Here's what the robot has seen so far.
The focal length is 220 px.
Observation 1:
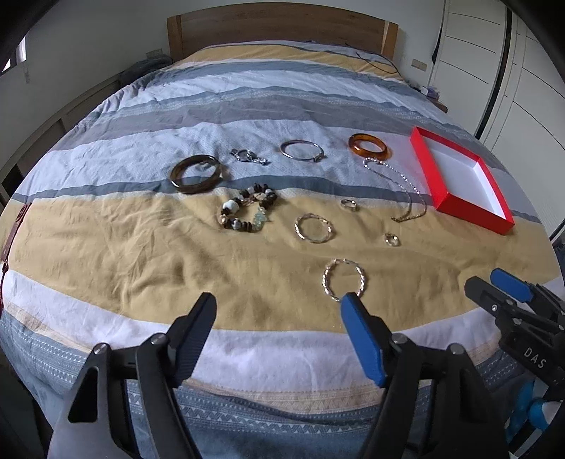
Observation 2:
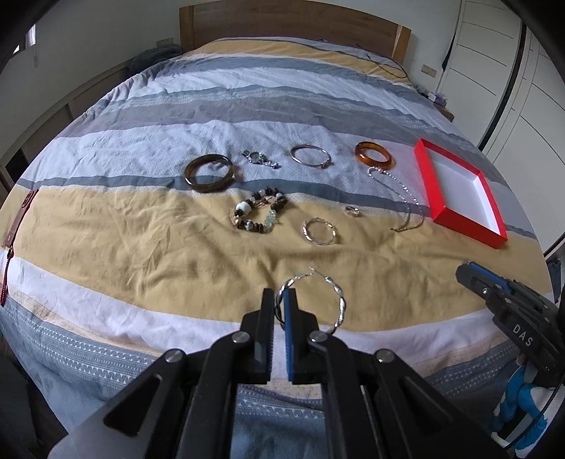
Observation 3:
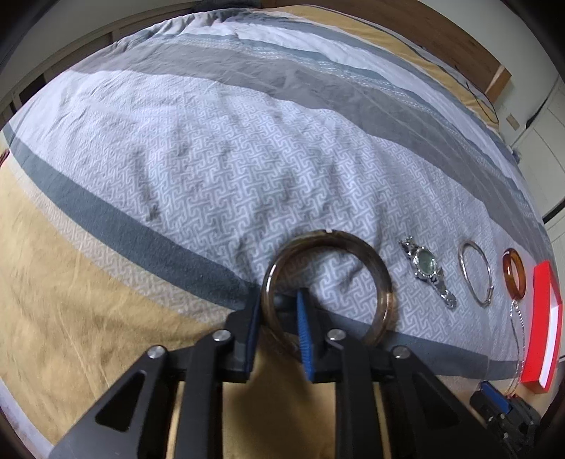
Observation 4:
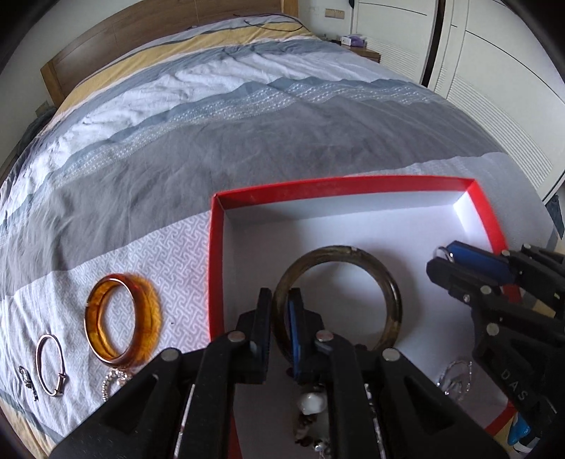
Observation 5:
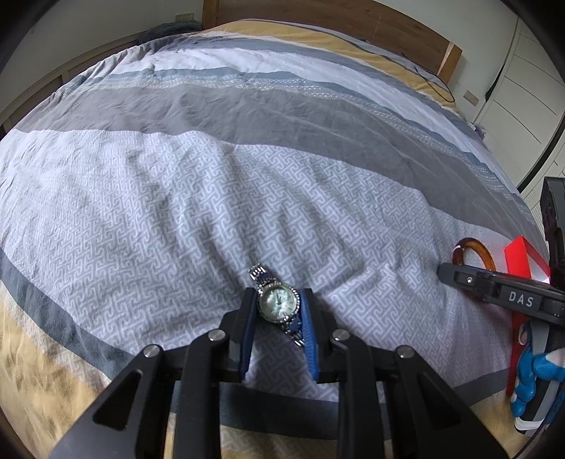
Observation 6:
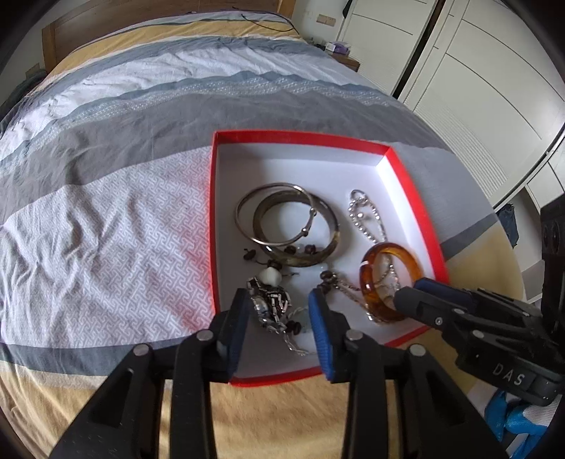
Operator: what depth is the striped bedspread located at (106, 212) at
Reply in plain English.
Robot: From the lens, the striped bedspread located at (106, 212) is about 6.4 in away.
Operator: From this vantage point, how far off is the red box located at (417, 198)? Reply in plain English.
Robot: Looking through the camera, the red box located at (417, 198) is about 7.7 in away.
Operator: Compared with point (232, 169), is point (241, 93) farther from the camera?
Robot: yes
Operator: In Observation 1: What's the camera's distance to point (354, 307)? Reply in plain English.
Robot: Point (354, 307) has a depth from the camera of 3.7 in.
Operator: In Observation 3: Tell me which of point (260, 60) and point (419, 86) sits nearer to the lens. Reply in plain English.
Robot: Of point (260, 60) and point (419, 86), nearest the camera position is point (260, 60).
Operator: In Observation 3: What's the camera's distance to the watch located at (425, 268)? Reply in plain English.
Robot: In camera coordinates, the watch located at (425, 268) has a depth of 5.0 in.
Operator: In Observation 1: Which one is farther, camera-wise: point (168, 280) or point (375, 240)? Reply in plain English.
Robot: Comparing how far point (168, 280) and point (375, 240) are from the camera, the farther is point (375, 240).
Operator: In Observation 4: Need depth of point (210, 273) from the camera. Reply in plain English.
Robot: Looking through the camera, point (210, 273) is about 3.9 in away.
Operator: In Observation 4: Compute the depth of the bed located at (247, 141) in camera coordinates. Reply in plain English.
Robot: In camera coordinates, the bed located at (247, 141) has a depth of 8.0 in.
